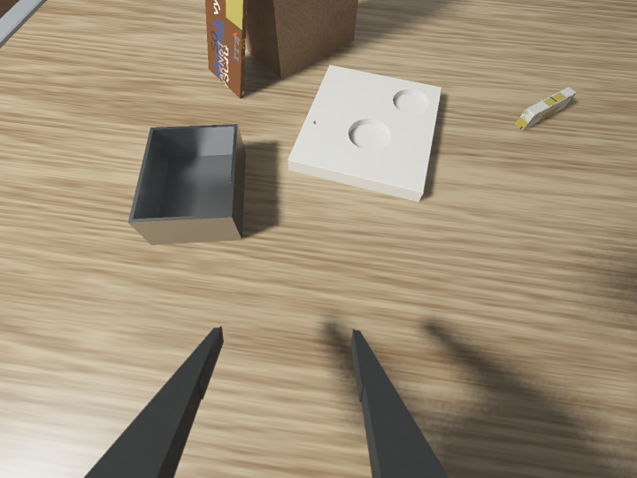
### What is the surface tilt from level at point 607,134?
About 0 deg.

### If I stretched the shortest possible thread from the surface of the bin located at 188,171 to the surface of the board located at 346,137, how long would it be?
About 4 cm.

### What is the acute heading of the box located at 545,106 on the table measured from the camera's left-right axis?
About 32 deg.

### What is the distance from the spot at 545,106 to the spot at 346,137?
About 19 cm.

